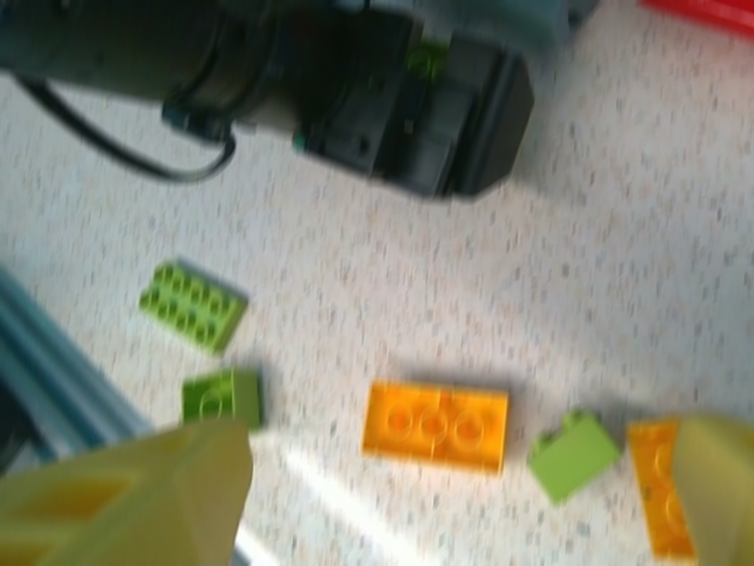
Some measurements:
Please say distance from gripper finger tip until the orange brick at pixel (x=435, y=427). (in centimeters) It measures 15.4 cm.
